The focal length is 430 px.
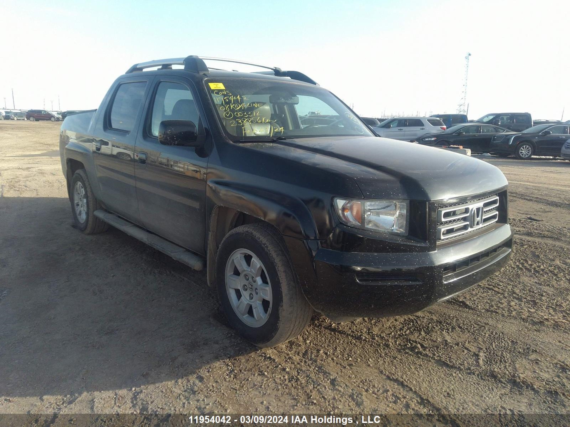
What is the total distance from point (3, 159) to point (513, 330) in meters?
13.9

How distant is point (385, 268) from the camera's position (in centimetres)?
239

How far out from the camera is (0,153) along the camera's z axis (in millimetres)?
14195

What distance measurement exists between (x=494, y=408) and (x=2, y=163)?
1293 cm

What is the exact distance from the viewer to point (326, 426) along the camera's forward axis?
7.38 feet

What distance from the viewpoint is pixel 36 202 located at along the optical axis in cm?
714

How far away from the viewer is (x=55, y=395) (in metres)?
2.48

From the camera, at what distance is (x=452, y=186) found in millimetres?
2631

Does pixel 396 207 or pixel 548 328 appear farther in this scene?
pixel 548 328

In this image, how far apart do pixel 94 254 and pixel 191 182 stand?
214 cm

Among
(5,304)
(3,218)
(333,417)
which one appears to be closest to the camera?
(333,417)

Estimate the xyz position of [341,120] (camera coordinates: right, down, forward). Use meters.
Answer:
(0.54, -0.89, 4.10)

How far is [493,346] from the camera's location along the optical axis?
2.91 meters

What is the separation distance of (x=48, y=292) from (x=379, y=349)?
291 centimetres

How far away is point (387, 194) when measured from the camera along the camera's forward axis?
2451 millimetres

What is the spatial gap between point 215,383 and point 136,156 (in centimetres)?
232

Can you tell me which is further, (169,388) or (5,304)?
(5,304)

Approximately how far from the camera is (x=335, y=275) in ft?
7.87

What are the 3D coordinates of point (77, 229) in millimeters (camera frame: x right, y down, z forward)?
(-2747, 216, 5668)

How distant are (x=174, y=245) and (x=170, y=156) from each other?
2.56 ft

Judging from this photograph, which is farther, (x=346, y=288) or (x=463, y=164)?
(x=463, y=164)

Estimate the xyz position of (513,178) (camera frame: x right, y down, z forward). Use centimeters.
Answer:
(551, -85, 1031)

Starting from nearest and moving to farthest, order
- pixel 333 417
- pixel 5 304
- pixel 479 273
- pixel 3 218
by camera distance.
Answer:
1. pixel 333 417
2. pixel 479 273
3. pixel 5 304
4. pixel 3 218
